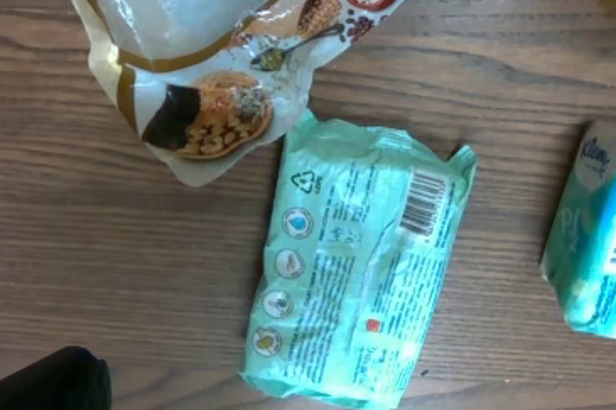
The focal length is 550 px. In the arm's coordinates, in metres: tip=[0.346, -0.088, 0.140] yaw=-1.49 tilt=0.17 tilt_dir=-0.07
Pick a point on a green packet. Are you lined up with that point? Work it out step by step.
Green packet: pixel (370, 196)
Spot straight below the gripper: (356, 182)
Offset right in the picture ≈ 0.005 m
Offset up in the picture ≈ -0.006 m
Picture right, in the arm's axes = (cos(yaw), sin(yaw)) = (cos(-1.49), sin(-1.49)) = (0.081, -0.997)
Picture up, in the arm's axes = (-sin(yaw), cos(yaw)) = (0.997, 0.081)
Move = offset right × picture right + offset up × picture up = 0.005 × (0.081, -0.997) + (-0.006) × (0.997, 0.081) = (-0.006, -0.005) m
Goal = tip + move = (0.346, -0.088) + (-0.006, -0.005) = (0.340, -0.093) m
Distance to move = √((-0.006)² + (-0.005)²) = 0.008 m
Lined up (within 0.02 m)? 0.008 < 0.02, so yes
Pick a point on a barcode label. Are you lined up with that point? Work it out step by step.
Barcode label: pixel (426, 199)
Spot straight below the gripper: (356, 182)
Offset right in the picture ≈ 0.028 m
Offset up in the picture ≈ -0.008 m
Picture right, in the arm's axes = (cos(yaw), sin(yaw)) = (cos(-1.49), sin(-1.49)) = (0.081, -0.997)
Picture up, in the arm's axes = (-sin(yaw), cos(yaw)) = (0.997, 0.081)
Move = offset right × picture right + offset up × picture up = 0.028 × (0.081, -0.997) + (-0.008) × (0.997, 0.081) = (-0.006, -0.029) m
Goal = tip + move = (0.346, -0.088) + (-0.006, -0.029) = (0.340, -0.117) m
Distance to move = √((-0.006)² + (-0.029)²) = 0.030 m
Lined up (within 0.02 m)? 0.030 ≥ 0.02, so no
